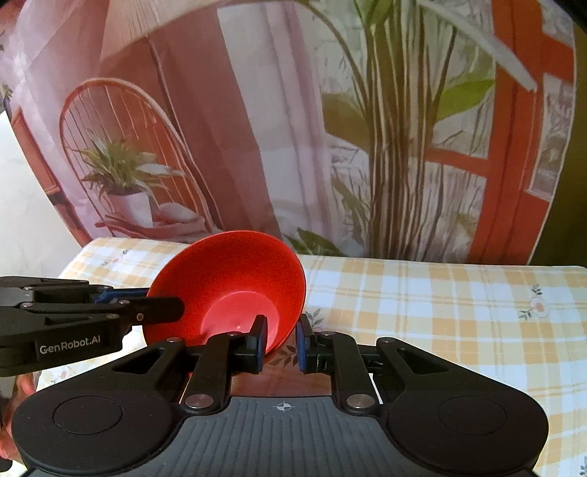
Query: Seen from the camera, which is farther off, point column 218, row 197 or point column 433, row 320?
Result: point column 218, row 197
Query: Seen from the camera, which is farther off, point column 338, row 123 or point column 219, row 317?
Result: point column 338, row 123
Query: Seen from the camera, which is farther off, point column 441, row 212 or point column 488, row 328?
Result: point column 441, row 212
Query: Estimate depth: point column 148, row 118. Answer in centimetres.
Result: about 34.8 cm
